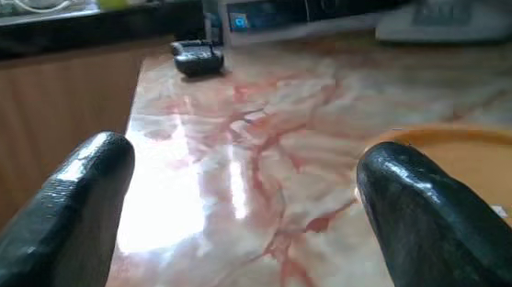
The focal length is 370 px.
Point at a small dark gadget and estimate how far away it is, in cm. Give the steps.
Location: (198, 60)
Edges: (174, 61), (223, 55)
Span in pixels = sqrt((223 - 174)^2 + (61 - 55)^2) = 49 px
True span ≈ 8.3 cm
Depth = focal length * true span / span in pixels = 370 * 8.3 / 49 = 62.7 cm
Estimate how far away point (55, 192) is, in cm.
7.1
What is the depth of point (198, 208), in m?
0.280
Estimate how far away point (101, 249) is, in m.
0.080
